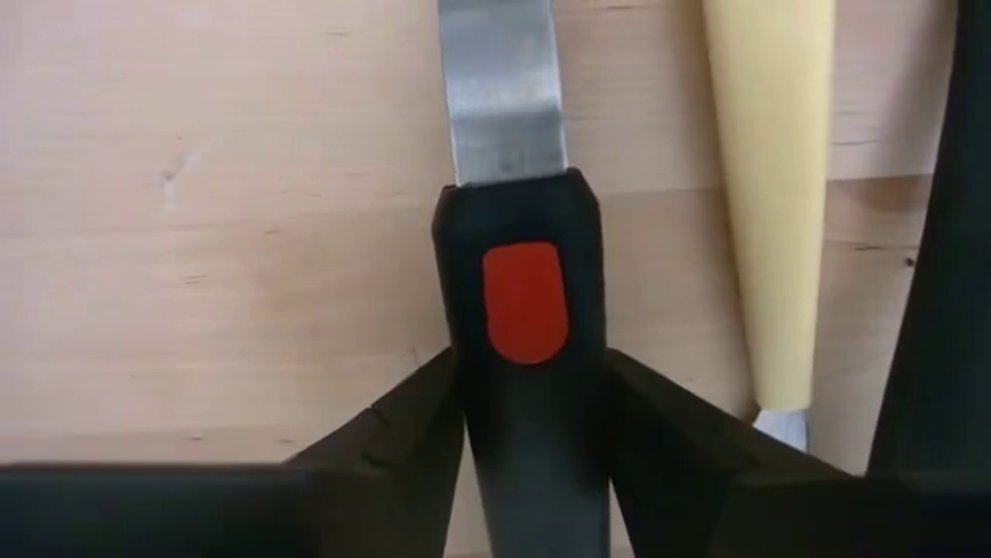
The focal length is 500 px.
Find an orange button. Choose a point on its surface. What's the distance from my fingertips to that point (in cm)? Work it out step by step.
Where the fingertips would meet: at (539, 369), depth ≈ 10.9 cm
Orange button: at (521, 265), depth ≈ 7.7 cm
Forward = object depth - fingertip depth = 7.7 - 10.9 = -3.2 cm
Right of the fingertips ≈ -0.6 cm
Down from the fingertips ≈ -2.1 cm
Total distance = √(forward² + right² + down²) = √((-3.2)² + (-0.6)² + (-2.1)²) = 3.9 cm
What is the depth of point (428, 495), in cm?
6.9
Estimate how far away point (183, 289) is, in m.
0.10
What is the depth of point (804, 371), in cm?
10.2
